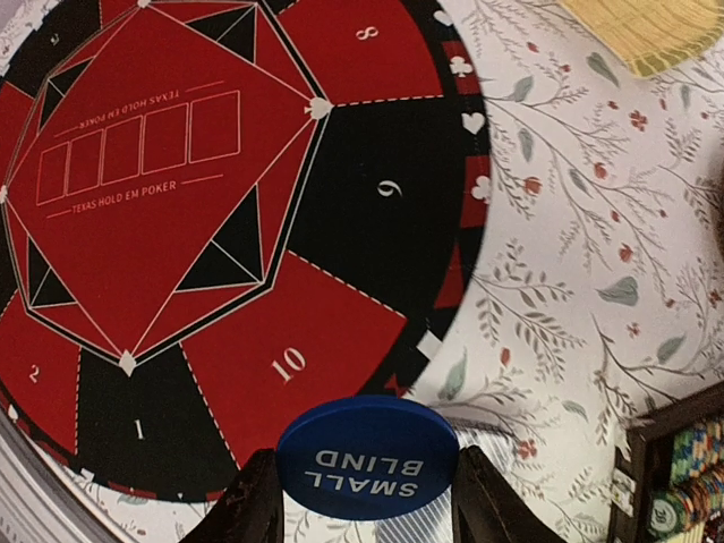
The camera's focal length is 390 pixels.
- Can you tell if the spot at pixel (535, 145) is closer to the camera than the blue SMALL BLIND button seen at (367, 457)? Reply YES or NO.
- NO
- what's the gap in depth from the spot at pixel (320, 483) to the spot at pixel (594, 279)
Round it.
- About 13 cm
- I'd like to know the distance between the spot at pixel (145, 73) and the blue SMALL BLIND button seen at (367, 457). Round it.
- About 29 cm
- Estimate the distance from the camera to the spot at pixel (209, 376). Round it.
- About 21 cm
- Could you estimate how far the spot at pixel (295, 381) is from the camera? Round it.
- About 21 cm
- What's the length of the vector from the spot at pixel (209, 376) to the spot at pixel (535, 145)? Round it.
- About 24 cm
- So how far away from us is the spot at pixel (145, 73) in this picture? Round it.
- About 23 cm
